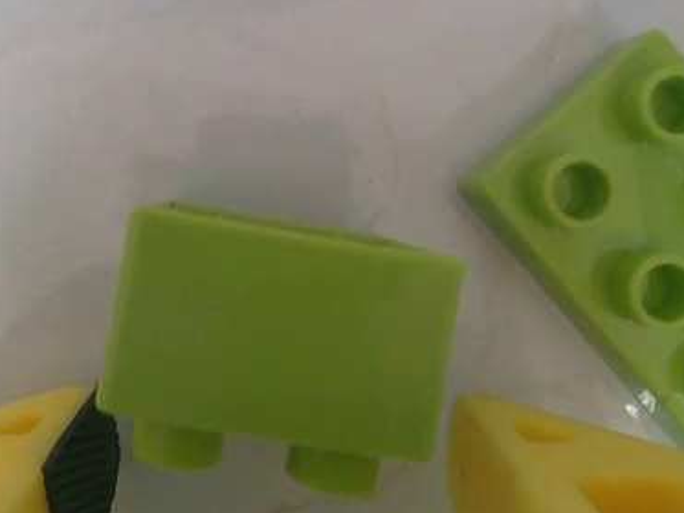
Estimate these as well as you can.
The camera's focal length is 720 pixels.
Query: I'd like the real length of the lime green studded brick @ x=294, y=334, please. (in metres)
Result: 0.031 metres
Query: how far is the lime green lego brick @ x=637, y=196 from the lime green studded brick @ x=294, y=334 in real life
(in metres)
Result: 0.050 metres
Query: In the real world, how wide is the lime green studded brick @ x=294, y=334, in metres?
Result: 0.020 metres
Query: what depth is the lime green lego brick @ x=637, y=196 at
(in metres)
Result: 0.089 metres
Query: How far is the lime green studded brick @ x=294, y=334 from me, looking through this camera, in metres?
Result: 0.067 metres
